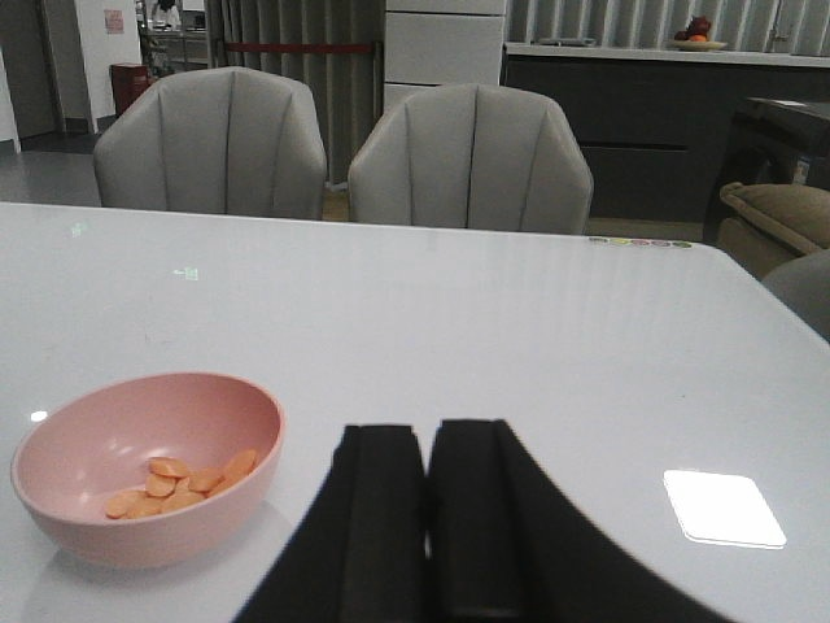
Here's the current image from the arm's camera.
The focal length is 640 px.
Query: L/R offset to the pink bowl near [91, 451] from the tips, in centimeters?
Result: Left by 18.1 centimeters.
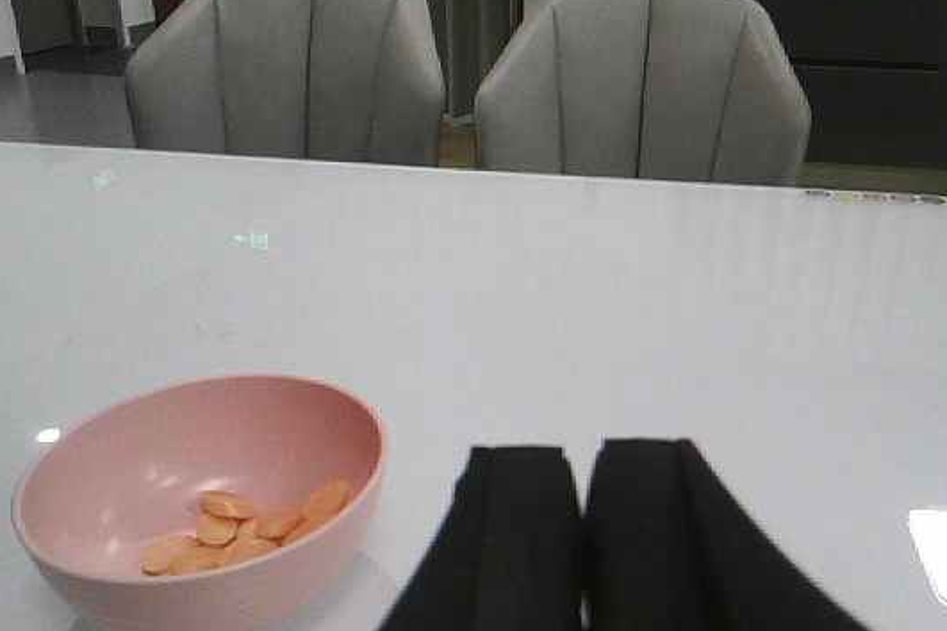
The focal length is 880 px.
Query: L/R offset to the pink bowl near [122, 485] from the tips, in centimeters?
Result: Left by 18.0 centimeters.
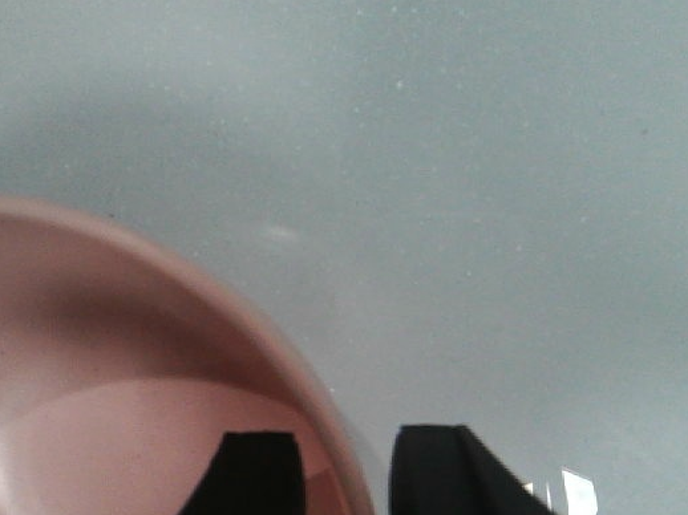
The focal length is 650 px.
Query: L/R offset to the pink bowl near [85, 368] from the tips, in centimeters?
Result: Left by 5.8 centimeters.
